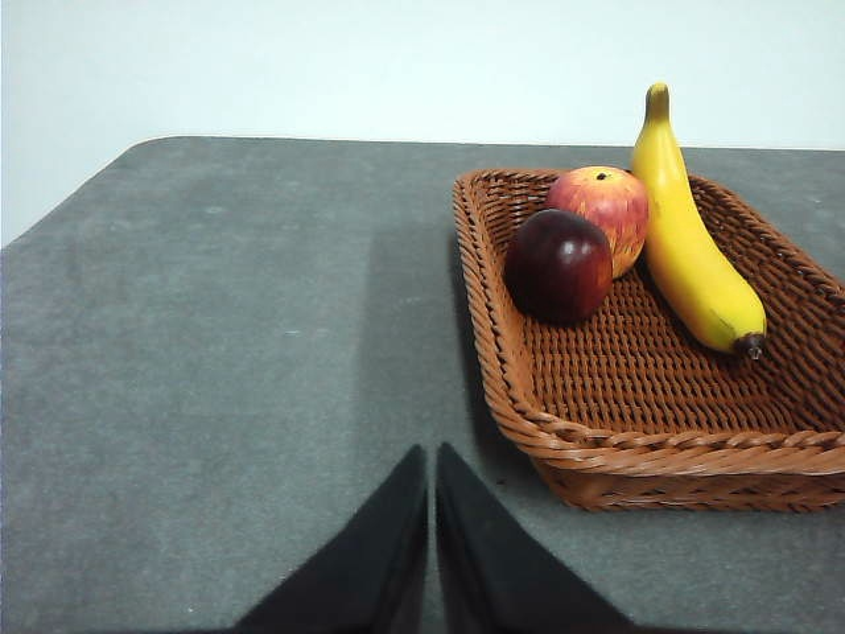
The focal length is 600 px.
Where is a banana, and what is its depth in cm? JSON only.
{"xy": [717, 304], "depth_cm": 32.3}
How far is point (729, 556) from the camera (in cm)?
24.3
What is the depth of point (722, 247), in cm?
39.1
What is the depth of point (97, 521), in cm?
24.4
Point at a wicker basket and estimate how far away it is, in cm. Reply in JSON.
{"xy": [629, 416], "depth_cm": 29.6}
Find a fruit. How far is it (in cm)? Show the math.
Position in the image: (602, 194)
Opposite edges: (572, 170), (642, 246)
Apparent size = sqrt((642 - 572)^2 + (246 - 170)^2) = 103 px
Actual size ≈ 6.7 cm
Depth = focal length * actual size / apparent size = 600 * 6.7 / 103 = 39.0 cm
